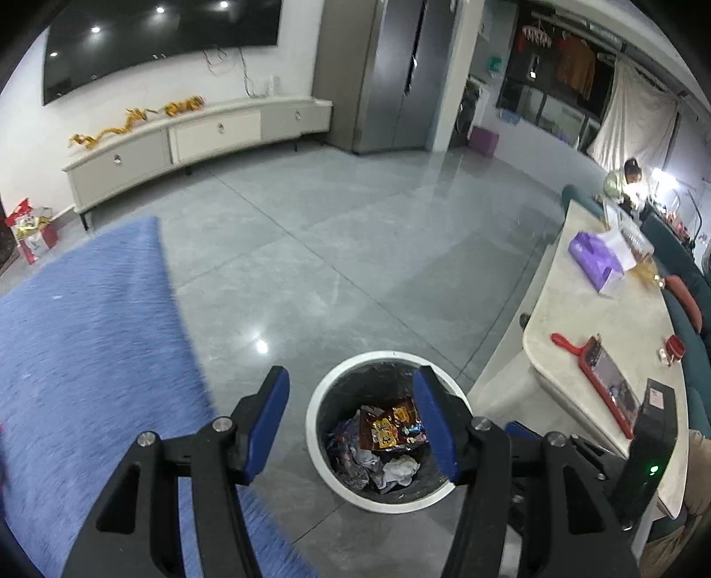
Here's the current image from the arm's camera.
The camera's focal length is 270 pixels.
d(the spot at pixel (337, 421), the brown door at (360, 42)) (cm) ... not in view
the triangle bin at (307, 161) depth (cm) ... not in this picture
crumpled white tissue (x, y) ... (400, 469)
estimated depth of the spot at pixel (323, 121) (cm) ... 170.9
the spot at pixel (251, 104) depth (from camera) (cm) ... 125.9
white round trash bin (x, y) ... (320, 400)
